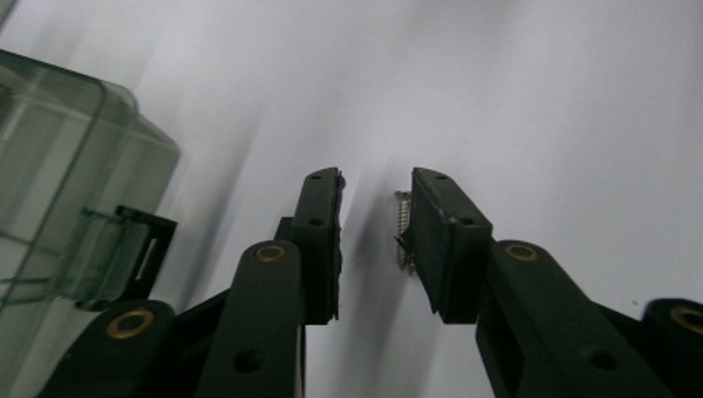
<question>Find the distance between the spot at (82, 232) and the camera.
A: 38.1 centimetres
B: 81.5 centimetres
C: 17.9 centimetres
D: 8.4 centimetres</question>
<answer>D: 8.4 centimetres</answer>
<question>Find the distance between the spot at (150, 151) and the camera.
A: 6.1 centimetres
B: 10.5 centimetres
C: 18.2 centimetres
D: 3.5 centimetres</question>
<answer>B: 10.5 centimetres</answer>
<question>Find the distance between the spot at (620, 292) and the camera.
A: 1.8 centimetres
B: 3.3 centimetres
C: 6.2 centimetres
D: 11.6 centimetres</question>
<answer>D: 11.6 centimetres</answer>
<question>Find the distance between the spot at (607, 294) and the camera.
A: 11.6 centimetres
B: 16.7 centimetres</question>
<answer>A: 11.6 centimetres</answer>
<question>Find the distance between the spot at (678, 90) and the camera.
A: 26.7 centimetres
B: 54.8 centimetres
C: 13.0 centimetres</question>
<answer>C: 13.0 centimetres</answer>
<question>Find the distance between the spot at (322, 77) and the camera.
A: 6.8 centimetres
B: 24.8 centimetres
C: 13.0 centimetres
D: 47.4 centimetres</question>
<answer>C: 13.0 centimetres</answer>
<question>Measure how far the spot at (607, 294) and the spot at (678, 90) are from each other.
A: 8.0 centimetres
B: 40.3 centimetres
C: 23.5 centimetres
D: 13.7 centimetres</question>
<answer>A: 8.0 centimetres</answer>
